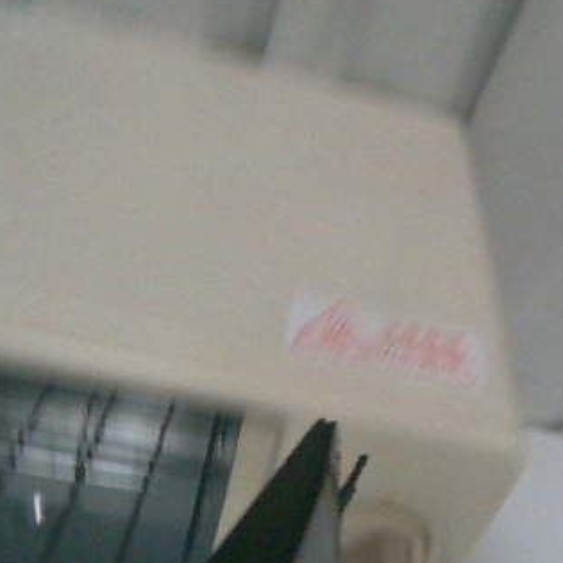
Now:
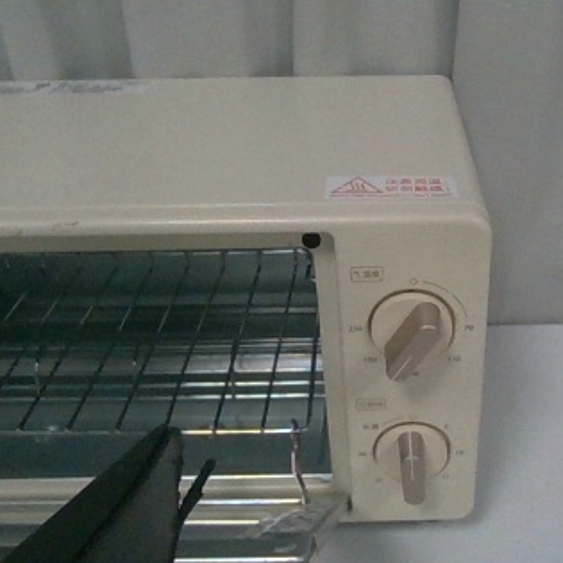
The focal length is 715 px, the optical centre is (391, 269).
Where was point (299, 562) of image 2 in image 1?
out of view
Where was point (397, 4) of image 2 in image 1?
[432, 9]
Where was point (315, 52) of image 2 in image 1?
[302, 37]
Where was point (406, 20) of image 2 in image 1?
[437, 33]
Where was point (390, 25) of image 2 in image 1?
[413, 34]
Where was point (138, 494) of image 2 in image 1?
on the gripper
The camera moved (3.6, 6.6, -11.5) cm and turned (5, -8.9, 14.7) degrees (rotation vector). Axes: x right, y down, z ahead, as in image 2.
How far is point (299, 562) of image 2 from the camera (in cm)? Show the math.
Same point in image 1: out of view, so can't triangulate
Estimated depth ≈ 21.2 cm
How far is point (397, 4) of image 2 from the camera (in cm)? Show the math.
Same point in image 1: (432, 9)
Lens distortion: small
Corrected for the turn = (432, 9) rotated by (-5, 8.9, -14.7) degrees = (482, 58)
Disparity in x = 482 - 397 = 85 px
Pixels from centre = 482 - 391 = 91 px
Depth = (focal length * move right - pixels from centre * move ahead) / disparity = (715 * 3.6 - 91 * (-11.5)) / 85 = (2574 - (-1046.5)) / 85 = 3620.5 / 85 = 42.6 cm
